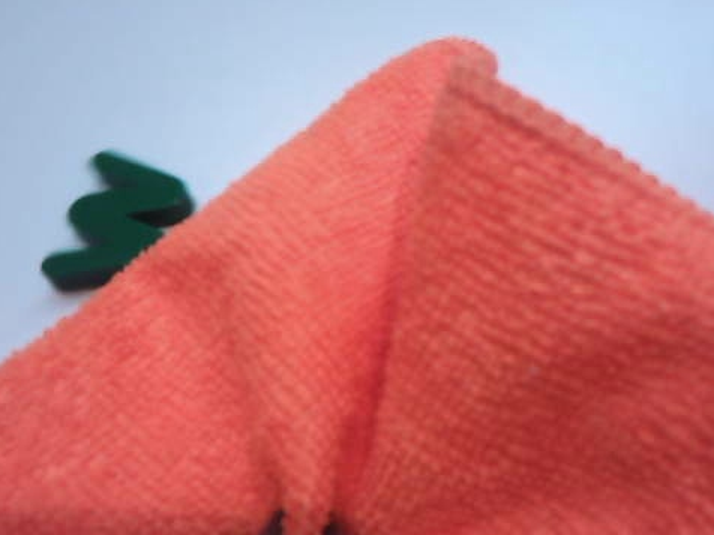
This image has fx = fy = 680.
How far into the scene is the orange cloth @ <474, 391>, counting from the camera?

10.3 cm.

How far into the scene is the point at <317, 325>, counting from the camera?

11.0 cm.

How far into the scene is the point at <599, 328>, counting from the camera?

9.3 cm.

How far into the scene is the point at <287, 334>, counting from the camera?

10.9 cm.

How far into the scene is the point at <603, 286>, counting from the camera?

9.2 cm.

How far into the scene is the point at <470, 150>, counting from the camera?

10.5 cm.

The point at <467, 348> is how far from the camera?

10.3 cm.

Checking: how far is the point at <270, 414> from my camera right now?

10.6 cm.

